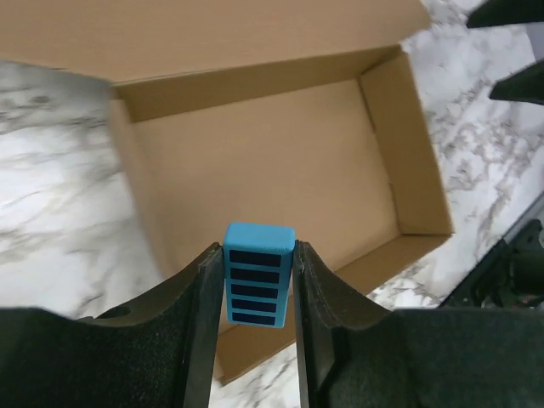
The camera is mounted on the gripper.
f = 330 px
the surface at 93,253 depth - 9.1 inches
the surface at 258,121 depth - 11.6 inches
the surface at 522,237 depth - 19.4 inches
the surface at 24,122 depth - 8.4 inches
